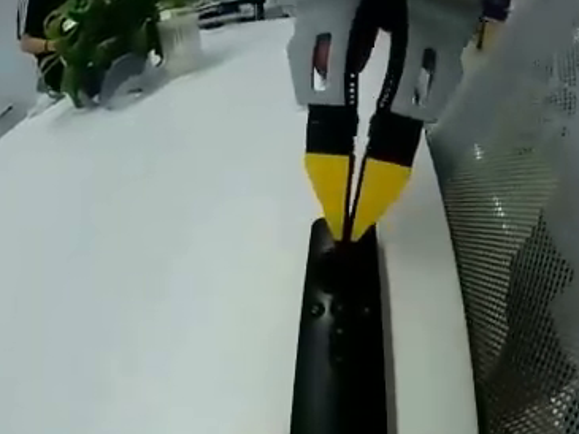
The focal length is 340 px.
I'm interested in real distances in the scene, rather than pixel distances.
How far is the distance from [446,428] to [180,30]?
70.3 centimetres

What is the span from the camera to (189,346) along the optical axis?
0.510 ft

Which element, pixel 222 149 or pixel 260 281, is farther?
pixel 222 149

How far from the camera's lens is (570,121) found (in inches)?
5.32

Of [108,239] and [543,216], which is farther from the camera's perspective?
[108,239]

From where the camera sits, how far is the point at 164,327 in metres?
0.166

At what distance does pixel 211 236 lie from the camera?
217mm

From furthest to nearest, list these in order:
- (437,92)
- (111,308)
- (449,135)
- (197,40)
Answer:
(197,40) > (449,135) > (111,308) > (437,92)

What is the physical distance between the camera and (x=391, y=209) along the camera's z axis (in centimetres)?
21.9

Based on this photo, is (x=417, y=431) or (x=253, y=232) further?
(x=253, y=232)

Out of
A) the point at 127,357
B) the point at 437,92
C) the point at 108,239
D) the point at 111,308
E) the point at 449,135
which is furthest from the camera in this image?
the point at 449,135

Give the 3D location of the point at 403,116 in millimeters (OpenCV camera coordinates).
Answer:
(48, -46, 138)

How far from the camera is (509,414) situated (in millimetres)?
113

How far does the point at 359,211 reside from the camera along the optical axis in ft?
0.519

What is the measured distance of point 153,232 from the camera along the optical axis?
0.231m

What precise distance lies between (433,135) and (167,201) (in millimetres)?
259

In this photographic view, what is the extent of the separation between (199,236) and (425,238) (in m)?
0.146

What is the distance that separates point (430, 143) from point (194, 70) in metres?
0.512

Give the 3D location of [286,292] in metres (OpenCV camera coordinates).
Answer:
(-0.002, 0.040, 0.175)

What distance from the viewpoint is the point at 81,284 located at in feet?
0.659

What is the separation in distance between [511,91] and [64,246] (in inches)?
14.74

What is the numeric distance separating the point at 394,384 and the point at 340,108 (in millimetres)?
124

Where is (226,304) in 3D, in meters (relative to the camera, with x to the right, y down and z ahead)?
(-0.035, 0.046, 0.173)
